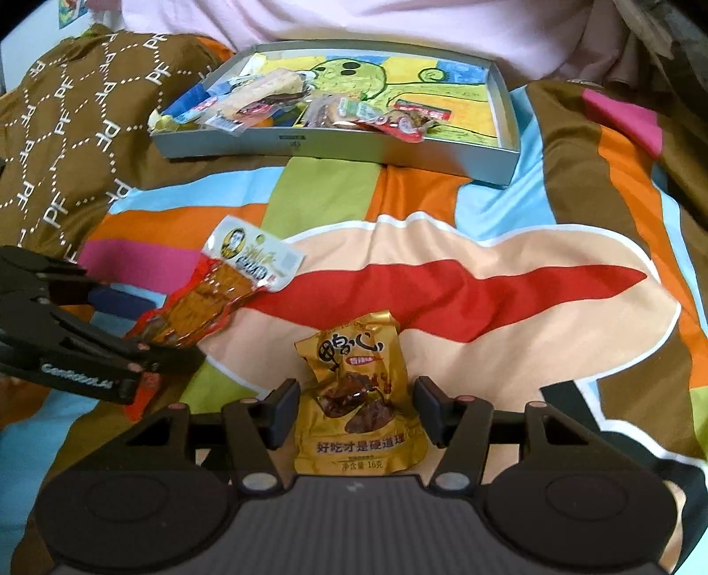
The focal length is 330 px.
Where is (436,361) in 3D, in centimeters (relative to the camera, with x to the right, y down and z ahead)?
(4.3, 2.8, 17.1)

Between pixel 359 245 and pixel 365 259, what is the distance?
12 millimetres

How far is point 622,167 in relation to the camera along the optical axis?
0.650 feet

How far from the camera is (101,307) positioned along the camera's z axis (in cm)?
19.3

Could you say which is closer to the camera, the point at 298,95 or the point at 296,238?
the point at 296,238

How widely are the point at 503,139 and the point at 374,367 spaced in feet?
0.824

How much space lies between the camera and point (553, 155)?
0.219 m

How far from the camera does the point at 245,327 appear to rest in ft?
0.697

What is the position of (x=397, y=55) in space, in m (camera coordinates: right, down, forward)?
(0.054, -0.344, 0.349)

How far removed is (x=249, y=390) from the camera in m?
0.192

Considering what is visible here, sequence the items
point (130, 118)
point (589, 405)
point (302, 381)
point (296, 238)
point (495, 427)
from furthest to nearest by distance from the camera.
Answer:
1. point (130, 118)
2. point (296, 238)
3. point (302, 381)
4. point (589, 405)
5. point (495, 427)

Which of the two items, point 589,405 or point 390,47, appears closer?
point 589,405

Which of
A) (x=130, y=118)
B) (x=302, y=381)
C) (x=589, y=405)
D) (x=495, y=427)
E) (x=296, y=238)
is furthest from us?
(x=130, y=118)

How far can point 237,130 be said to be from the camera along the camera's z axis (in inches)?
8.35

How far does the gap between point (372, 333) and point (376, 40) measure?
1.352ft

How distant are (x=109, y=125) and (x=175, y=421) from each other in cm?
36.3

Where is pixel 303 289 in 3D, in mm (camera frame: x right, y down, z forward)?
(-36, -12, 219)

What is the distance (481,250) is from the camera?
0.221 m

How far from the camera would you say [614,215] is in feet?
0.575

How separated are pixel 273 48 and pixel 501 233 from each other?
1.386 feet

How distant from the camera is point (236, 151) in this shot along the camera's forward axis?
0.877 feet

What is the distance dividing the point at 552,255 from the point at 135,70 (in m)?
0.472

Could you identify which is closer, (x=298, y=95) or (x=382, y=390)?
(x=382, y=390)
